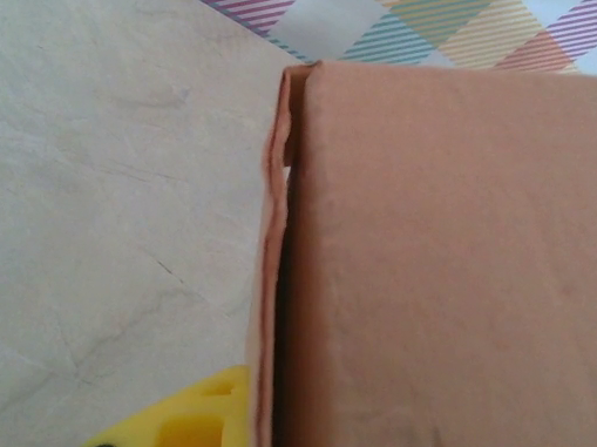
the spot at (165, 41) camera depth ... 32 cm
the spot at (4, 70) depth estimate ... 22 cm
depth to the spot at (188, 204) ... 26 cm
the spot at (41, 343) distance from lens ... 17 cm
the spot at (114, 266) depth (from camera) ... 21 cm
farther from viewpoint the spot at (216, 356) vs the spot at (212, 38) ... the spot at (212, 38)
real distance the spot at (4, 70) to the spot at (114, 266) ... 11 cm
